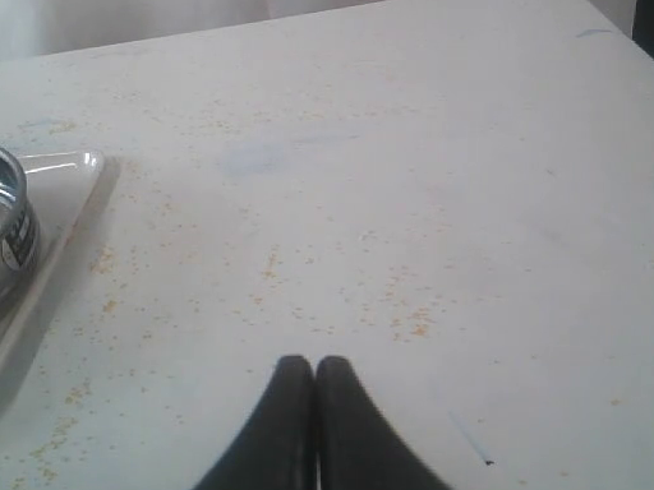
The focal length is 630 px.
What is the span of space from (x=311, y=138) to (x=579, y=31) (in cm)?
26.7

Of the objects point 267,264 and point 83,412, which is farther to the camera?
point 267,264

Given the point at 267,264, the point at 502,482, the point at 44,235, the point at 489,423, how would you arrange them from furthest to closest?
the point at 44,235
the point at 267,264
the point at 489,423
the point at 502,482

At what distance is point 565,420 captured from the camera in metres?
0.274

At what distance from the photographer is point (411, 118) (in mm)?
481

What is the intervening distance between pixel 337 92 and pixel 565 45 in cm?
19.6

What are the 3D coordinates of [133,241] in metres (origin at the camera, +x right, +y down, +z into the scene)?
(-0.125, -0.002, 0.404)

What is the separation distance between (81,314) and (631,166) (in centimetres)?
34.5

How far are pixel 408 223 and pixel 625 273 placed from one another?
0.119m

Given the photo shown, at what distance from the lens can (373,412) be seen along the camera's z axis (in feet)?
0.303

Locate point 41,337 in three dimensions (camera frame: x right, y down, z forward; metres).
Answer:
(-0.159, 0.052, 0.347)

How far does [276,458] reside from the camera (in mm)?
82

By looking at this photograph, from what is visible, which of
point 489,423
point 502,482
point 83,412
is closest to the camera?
point 502,482

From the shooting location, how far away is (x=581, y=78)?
49.5cm

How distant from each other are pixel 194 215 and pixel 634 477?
0.945 ft

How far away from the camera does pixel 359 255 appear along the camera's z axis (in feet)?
1.209

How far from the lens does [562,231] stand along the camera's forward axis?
14.33 inches

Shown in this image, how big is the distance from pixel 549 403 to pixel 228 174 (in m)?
0.269

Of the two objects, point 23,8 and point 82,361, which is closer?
point 82,361

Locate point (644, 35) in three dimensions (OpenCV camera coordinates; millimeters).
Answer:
(365, -242, 745)

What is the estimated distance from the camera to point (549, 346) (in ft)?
0.999

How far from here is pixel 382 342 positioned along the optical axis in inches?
12.47
